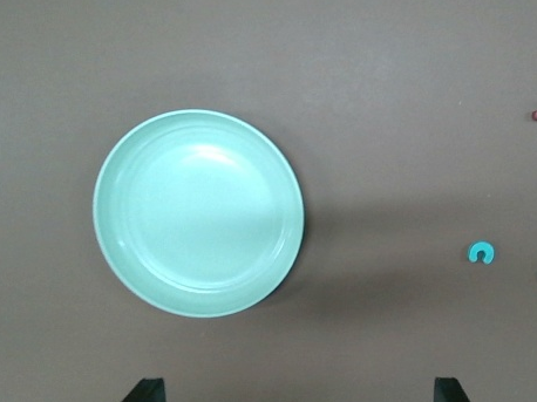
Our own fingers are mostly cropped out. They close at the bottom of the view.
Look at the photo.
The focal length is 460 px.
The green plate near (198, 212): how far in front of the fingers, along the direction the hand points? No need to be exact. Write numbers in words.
Twenty-eight centimetres
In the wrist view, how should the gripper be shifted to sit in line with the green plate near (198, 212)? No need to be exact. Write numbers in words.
Left by twelve centimetres; up by four centimetres
